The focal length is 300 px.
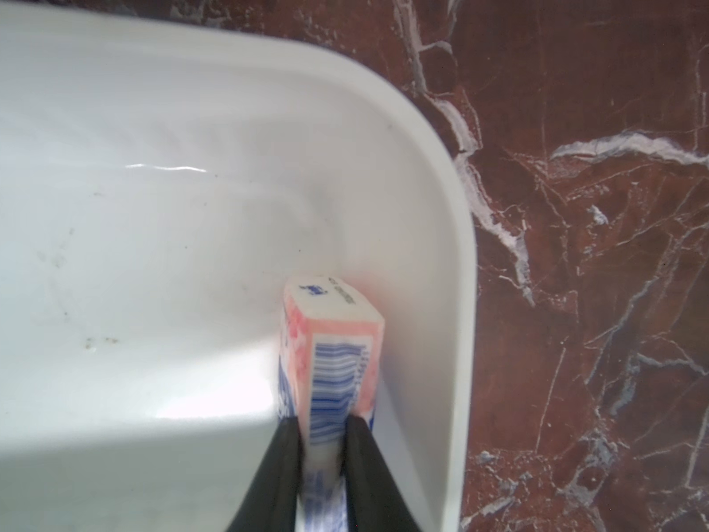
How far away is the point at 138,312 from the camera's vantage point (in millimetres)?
111

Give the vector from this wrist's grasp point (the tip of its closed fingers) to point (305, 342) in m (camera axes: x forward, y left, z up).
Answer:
(-0.016, 0.003, 0.030)

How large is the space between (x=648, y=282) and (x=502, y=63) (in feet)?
0.501

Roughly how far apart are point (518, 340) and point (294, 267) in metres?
0.131

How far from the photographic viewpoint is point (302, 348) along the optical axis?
82mm

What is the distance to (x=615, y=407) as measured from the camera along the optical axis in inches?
8.13

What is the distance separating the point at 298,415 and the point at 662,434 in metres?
0.264

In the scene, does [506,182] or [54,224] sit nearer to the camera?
[54,224]

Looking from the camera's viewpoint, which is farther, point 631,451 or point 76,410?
point 631,451

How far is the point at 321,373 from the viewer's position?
81 mm

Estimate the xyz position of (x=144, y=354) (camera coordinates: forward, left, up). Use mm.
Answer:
(113, 86, -34)

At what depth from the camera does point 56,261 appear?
0.100 metres

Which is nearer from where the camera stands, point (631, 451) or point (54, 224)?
point (54, 224)

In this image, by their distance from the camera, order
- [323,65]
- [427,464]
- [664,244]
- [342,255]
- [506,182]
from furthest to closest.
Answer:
[664,244], [506,182], [342,255], [427,464], [323,65]

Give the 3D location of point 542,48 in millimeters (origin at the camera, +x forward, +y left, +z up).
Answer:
(159, -92, 100)

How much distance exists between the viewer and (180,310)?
11.5 centimetres

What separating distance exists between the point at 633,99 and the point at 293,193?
0.635 ft

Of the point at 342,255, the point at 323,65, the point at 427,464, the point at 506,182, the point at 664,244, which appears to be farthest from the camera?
the point at 664,244

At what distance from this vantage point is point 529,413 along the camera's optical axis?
0.187m

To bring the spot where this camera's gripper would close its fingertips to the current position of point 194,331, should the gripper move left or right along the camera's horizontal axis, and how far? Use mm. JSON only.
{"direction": "left", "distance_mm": 57}

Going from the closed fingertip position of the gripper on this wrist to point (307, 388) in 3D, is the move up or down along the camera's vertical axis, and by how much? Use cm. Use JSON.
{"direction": "up", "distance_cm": 1.8}

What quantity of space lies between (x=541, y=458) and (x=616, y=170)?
0.525ft

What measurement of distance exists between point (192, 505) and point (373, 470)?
0.330ft

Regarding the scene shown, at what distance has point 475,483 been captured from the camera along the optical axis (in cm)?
18.1

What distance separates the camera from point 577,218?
179mm

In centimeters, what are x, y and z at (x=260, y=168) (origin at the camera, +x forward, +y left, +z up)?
(11.2, 3.7, 3.5)

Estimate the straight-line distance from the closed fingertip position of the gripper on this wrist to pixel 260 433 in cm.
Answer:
5.3
